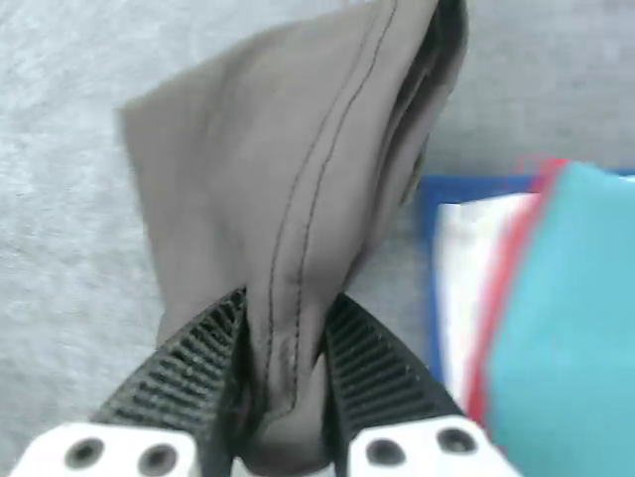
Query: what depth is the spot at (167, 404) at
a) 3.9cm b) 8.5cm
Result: b
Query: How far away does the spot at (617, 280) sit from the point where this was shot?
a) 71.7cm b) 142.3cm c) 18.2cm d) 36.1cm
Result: c
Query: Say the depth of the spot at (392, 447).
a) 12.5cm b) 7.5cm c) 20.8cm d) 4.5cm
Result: b
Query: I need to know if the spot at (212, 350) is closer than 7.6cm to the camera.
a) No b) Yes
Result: a
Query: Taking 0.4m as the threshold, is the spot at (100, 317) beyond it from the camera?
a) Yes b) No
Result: b
